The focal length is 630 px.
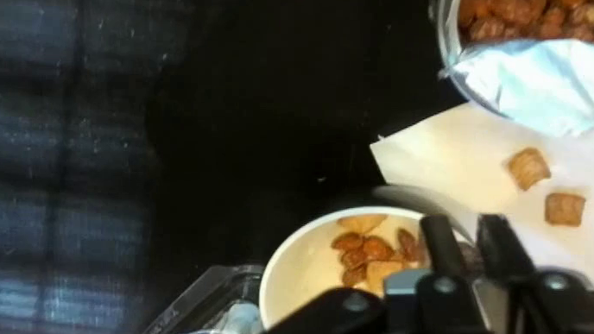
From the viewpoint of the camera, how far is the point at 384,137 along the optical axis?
33.5cm

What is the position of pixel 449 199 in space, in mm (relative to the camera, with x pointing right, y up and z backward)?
(84, -18, -343)

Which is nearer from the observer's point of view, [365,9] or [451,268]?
[451,268]

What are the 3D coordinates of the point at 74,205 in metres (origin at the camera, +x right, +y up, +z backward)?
(-0.127, -0.023, -0.377)

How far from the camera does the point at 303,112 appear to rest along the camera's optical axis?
33.6 cm

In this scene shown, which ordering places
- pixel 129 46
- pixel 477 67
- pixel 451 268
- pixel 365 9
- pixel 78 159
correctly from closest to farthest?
1. pixel 451 268
2. pixel 477 67
3. pixel 365 9
4. pixel 129 46
5. pixel 78 159

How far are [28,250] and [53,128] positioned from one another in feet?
0.28

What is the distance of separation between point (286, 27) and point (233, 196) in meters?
0.10

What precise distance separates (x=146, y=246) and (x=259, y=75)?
128 mm

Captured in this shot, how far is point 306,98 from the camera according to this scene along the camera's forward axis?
0.33m

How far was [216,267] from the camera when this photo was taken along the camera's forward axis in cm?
37.4

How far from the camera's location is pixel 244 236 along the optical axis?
37.1cm

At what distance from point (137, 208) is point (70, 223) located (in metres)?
0.04

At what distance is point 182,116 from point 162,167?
0.110 ft

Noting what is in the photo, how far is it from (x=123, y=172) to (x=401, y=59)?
0.17 metres

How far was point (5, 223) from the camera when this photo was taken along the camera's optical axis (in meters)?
0.39

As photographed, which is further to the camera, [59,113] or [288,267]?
[59,113]

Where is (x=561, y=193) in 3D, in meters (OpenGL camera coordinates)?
(0.143, -0.014, -0.332)

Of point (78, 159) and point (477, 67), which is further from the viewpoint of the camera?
point (78, 159)

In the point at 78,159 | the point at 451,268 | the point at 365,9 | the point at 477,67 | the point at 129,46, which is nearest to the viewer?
the point at 451,268

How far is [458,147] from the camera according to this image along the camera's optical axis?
1.081 feet

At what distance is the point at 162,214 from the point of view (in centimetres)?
37.2

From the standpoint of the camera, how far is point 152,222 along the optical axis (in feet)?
1.23
